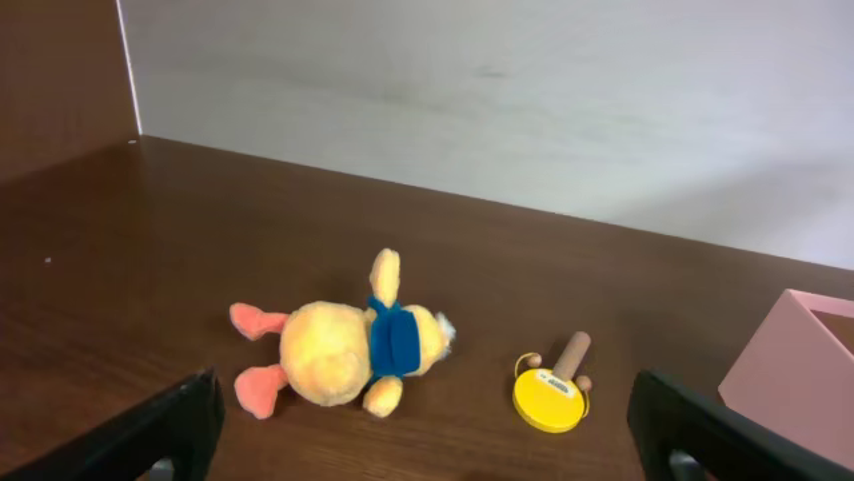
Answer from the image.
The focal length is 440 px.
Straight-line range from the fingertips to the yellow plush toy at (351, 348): 18.5 cm.
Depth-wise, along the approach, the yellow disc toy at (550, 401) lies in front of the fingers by 15.8 cm.
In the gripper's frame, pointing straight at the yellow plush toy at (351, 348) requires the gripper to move down.
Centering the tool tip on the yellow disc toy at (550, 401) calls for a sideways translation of 8.8 cm right.
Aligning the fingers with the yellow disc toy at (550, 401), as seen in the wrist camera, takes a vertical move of 16.7 cm down.
